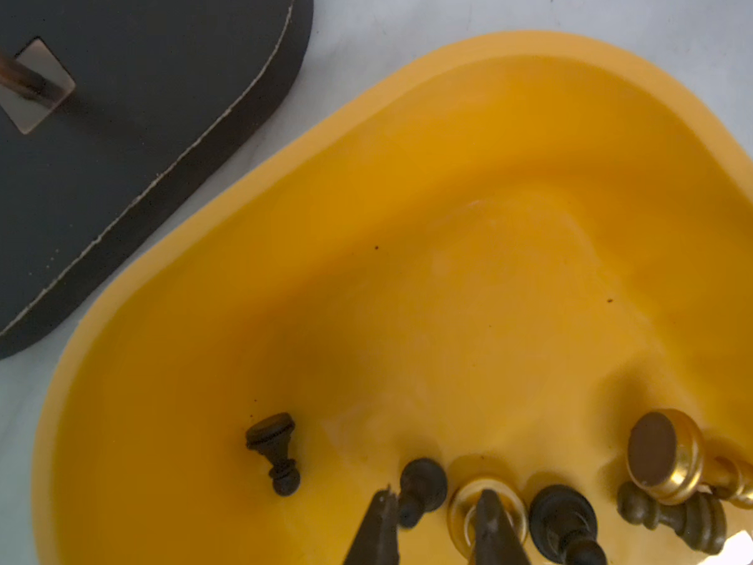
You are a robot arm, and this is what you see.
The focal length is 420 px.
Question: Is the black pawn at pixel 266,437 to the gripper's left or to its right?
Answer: left

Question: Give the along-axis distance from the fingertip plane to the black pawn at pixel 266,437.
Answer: About 3.4 cm.

